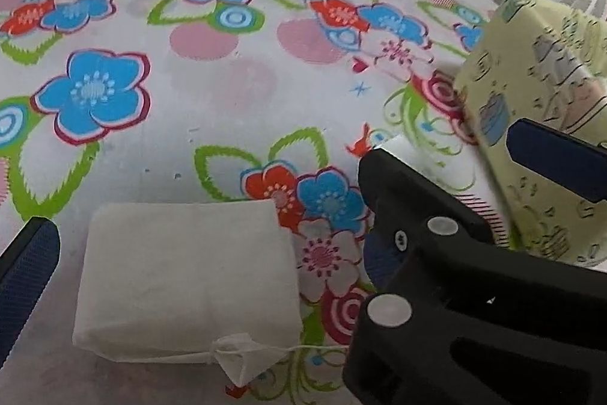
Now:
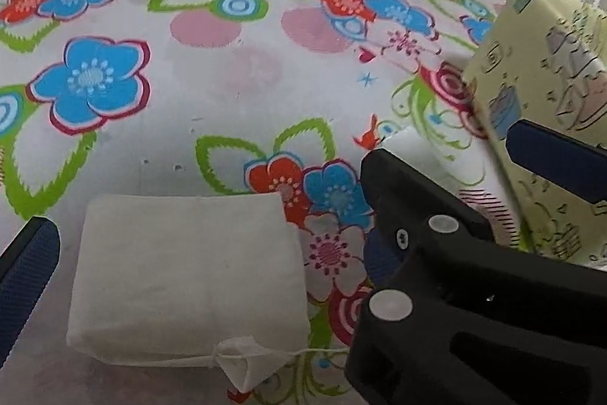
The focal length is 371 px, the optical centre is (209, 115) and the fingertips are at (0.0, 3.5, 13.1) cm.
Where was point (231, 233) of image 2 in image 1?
[228, 238]
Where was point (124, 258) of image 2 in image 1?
[127, 261]
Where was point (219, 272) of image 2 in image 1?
[216, 274]
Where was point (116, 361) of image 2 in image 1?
[119, 358]
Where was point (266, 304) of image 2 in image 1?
[261, 304]
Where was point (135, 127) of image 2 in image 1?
[136, 137]
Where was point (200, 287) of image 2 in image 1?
[198, 288]
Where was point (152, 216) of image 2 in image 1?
[153, 222]
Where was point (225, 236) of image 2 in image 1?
[222, 241]
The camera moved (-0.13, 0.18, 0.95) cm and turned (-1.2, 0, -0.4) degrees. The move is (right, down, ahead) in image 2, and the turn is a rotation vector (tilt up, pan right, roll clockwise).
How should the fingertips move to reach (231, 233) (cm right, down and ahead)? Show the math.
Match in image 1: (228, 238)
Lens distortion: small
Without the rotation = (228, 238) rotated by (1.2, 0, 0.4) degrees = (227, 230)
Shift in x = 227 - 231 = -4 px, too small to triangulate
Depth ≈ 14.1 cm
Right of the camera = (x - centre x) * depth / focal length = (231 - 209) * 14.1 / 371 = 0.8 cm
Down from the camera = (y - centre y) * depth / focal length = (233 - 115) * 14.1 / 371 = 4.5 cm
From the fingertips = (right, down, depth) - fingertips = (0.8, 4.5, 14.1) - (0.0, 3.5, 13.1) = (0.8, 1.0, 1.0) cm
If I closed now, would that point be between the fingertips? maybe
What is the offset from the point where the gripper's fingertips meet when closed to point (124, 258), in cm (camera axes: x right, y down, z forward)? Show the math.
Match in image 1: (127, 261)
Lens distortion: too large to triangulate
Depth ≈ 13.3 cm
Right of the camera ≈ -3.3 cm
Down from the camera ≈ 5.5 cm
From the fingertips = (right, down, depth) - fingertips = (-3.3, 5.5, 13.3) - (0.0, 3.5, 13.1) = (-3.3, 2.0, 0.2) cm
If I closed now, would that point be between the fingertips? no
